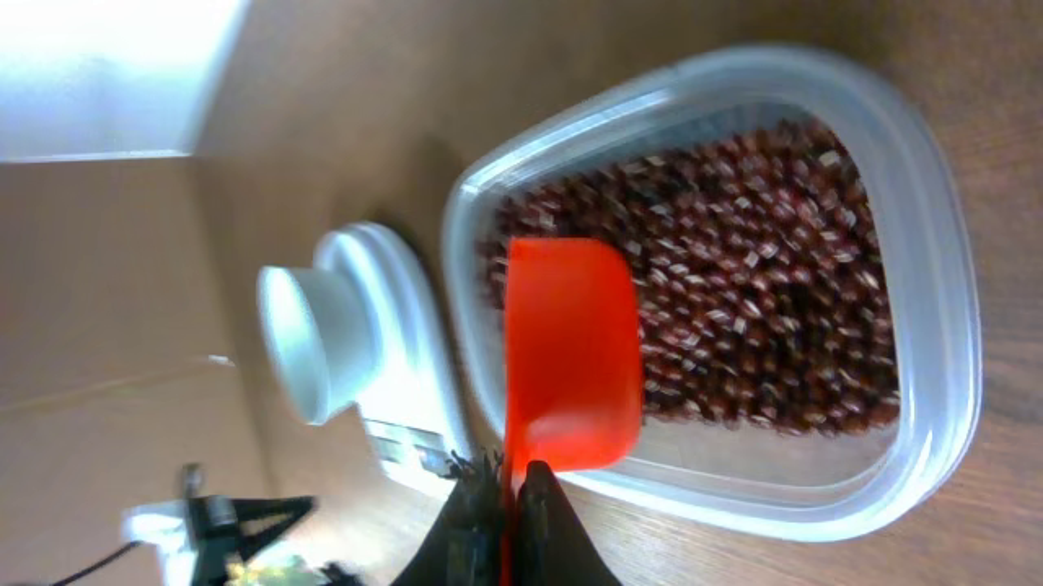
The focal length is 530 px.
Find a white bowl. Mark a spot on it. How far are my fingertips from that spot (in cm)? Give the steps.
Where the fingertips would meet: at (515, 485), depth ≈ 9.5 cm
White bowl: at (316, 324), depth ≈ 34.4 cm
Forward = object depth - fingertip depth = 34.4 - 9.5 = 24.9 cm
Right of the fingertips ≈ -13.0 cm
Down from the fingertips ≈ -1.3 cm
Straight-line distance = √(forward² + right² + down²) = √(24.9² + (-13.0)² + (-1.3)²) = 28.1 cm
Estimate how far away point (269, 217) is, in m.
0.677
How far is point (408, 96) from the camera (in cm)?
35.9
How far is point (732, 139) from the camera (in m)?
0.156
